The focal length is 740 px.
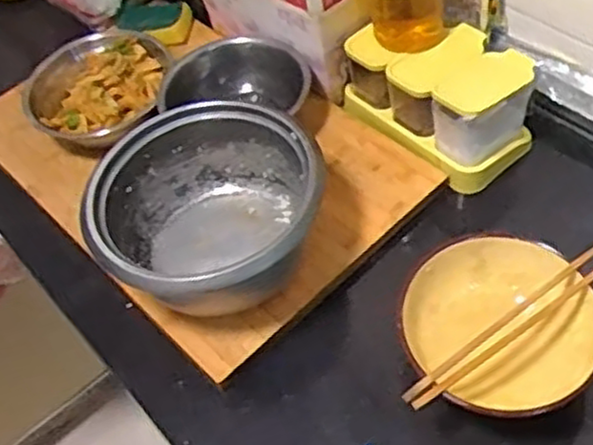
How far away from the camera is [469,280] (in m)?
0.70

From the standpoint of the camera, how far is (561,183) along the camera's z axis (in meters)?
0.84

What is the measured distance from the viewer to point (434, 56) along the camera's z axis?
80.8 cm

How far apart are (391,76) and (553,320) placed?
1.012 feet

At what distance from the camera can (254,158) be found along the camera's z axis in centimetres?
79.9

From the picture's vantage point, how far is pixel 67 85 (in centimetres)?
94.2

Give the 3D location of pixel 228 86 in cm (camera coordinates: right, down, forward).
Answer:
(-8.3, -16.6, 90.1)

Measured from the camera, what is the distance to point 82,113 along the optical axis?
2.867 feet

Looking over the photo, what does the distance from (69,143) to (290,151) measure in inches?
11.51

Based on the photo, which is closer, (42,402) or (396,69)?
(396,69)

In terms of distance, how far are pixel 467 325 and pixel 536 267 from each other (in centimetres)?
8.5

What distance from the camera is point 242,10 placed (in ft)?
2.93

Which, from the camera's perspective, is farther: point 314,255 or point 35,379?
point 35,379

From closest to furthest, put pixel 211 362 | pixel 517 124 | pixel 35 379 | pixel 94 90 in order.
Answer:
pixel 211 362
pixel 517 124
pixel 94 90
pixel 35 379

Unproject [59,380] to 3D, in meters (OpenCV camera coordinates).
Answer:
(-0.443, 0.296, 1.395)

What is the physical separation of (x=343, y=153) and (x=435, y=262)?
0.20 m

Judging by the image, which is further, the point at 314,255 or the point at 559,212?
the point at 559,212

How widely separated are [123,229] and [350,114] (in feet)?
0.98

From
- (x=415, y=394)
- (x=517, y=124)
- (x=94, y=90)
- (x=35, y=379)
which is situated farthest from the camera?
(x=35, y=379)

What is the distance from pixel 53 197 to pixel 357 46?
406 mm

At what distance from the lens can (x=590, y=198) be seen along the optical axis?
0.82 m

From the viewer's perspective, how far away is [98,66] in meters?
0.92

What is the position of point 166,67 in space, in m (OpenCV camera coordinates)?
(-0.161, -0.192, 0.915)
